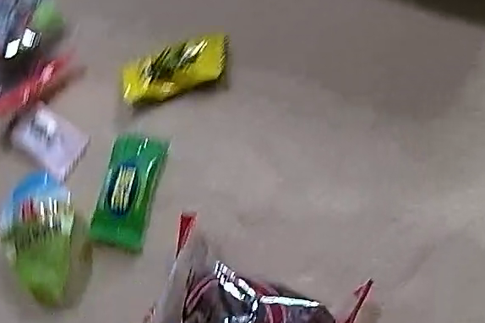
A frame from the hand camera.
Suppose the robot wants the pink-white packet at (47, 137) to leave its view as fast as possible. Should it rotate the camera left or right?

Right

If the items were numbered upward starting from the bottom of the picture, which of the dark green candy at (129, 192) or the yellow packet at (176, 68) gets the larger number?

The yellow packet

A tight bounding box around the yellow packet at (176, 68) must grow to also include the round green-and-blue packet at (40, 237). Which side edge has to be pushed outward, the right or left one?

Left

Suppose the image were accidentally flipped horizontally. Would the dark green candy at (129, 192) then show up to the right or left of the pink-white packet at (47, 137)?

Left

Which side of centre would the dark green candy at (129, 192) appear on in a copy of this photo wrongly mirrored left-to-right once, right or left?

Right

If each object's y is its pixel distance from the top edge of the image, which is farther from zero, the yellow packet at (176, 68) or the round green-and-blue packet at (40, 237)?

The round green-and-blue packet

